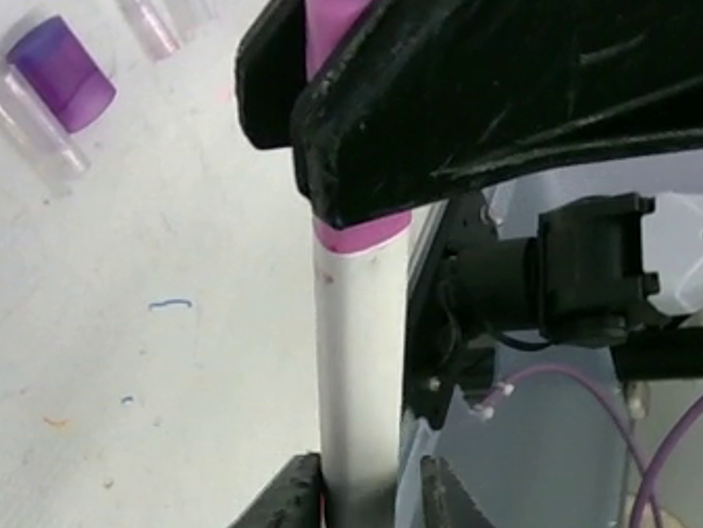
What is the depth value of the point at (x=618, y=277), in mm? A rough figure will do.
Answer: 469mm
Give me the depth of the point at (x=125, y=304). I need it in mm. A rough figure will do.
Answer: 313mm
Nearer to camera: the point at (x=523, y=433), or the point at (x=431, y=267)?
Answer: the point at (x=431, y=267)
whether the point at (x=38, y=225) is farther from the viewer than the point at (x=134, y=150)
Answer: no
